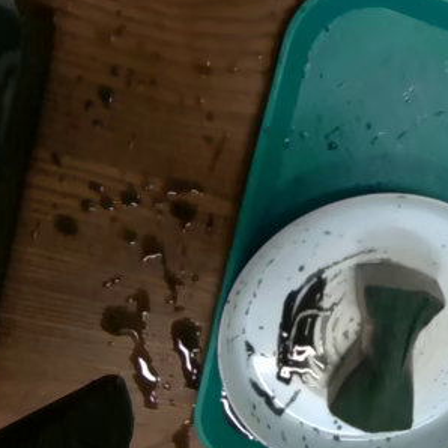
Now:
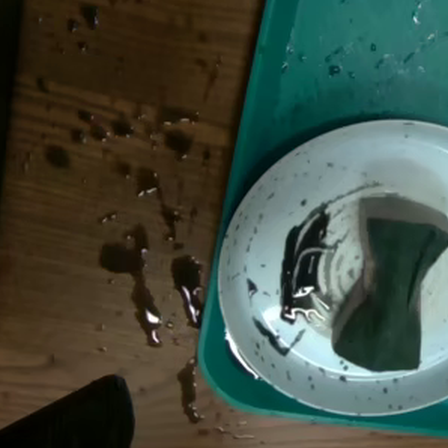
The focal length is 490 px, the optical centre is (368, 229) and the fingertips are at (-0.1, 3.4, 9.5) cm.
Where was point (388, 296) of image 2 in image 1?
[383, 359]
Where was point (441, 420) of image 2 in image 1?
out of view
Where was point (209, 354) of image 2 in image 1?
[206, 414]
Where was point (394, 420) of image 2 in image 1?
out of view
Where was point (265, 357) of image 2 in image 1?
[261, 417]
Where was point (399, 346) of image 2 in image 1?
[393, 407]
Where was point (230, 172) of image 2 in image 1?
[233, 240]
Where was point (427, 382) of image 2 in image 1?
[420, 441]
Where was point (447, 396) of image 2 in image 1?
out of view
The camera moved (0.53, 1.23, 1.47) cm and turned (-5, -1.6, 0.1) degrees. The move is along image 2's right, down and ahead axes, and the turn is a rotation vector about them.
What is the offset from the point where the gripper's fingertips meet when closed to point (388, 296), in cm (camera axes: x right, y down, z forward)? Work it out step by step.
Match in image 1: (383, 359)
Lens distortion: small
Without the rotation = (383, 359) rotated by (5, 1.6, -0.1) degrees = (396, 314)
Disparity in y = 314 - 296 = 18 px
Pixels from centre = 314 - 229 = 85 px
Depth = (focal length * move down - pixels from centre * move ahead) / disparity = (490 * 1.23 - 85 * 1.47) / 18 = (602.7 - 124.95) / 18 = 477.75 / 18 = 26.5 cm
Right of the camera = (x - centre x) * depth / focal length = (388 - 368) * 26.5 / 490 = 1.1 cm
Down from the camera = (y - centre y) * depth / focal length = (296 - 229) * 26.5 / 490 = 3.6 cm
From the fingertips = (right, down, depth) - fingertips = (1.1, 3.6, 26.5) - (-0.1, 3.4, 9.5) = (1.2, 0.2, 17.0) cm
Between the fingers? no
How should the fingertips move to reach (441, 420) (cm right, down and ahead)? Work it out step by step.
Match in image 1: out of view, so can't triangulate
Depth by eye ~ 33.9 cm
Right of the camera = (x - centre x) * depth / focal length = (441 - 368) * 33.9 / 490 = 5.1 cm
Down from the camera = (y - centre y) * depth / focal length = (420 - 229) * 33.9 / 490 = 13.2 cm
From the fingertips = (right, down, depth) - fingertips = (5.1, 13.2, 33.9) - (-0.1, 3.4, 9.5) = (5.2, 9.8, 24.4) cm
Between the fingers? no
